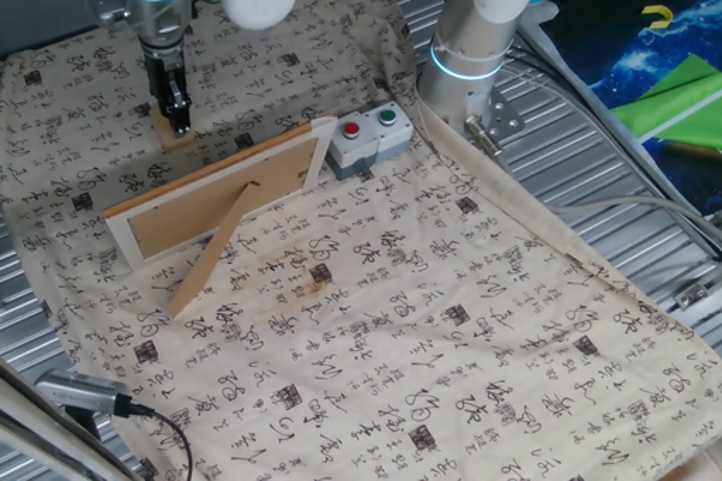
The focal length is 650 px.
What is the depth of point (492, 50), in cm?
102.7
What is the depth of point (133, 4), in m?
0.900
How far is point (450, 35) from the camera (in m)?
1.030
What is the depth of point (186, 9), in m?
0.935
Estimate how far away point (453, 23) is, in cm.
101.1
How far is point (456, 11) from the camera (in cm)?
99.4
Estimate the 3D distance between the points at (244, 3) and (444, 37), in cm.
38.6
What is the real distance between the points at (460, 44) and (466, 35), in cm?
2.1
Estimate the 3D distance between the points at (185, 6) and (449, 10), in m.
0.405
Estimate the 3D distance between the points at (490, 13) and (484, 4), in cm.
2.1
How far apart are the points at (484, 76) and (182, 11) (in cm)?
50.2
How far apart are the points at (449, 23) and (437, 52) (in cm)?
6.9
